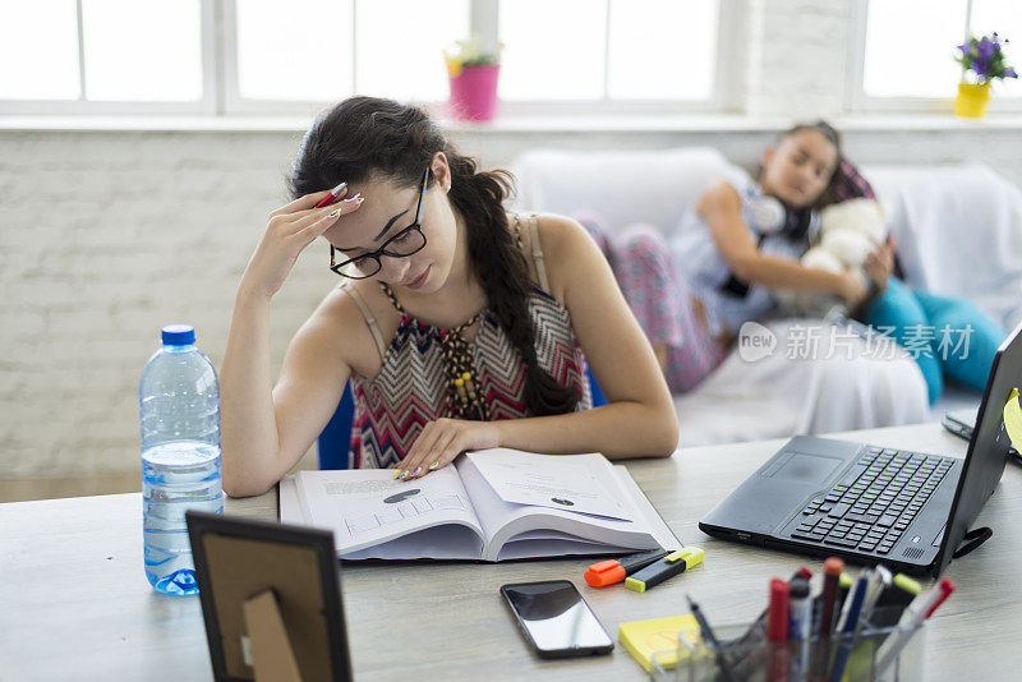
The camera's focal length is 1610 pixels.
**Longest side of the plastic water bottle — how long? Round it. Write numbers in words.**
Twenty-eight centimetres

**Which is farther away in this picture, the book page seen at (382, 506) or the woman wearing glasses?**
The woman wearing glasses

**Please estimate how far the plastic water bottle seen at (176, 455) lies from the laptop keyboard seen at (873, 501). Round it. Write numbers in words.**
Seventy-six centimetres

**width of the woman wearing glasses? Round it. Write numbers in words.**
Forty-one centimetres

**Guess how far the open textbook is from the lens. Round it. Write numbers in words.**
One hundred seventy-three centimetres

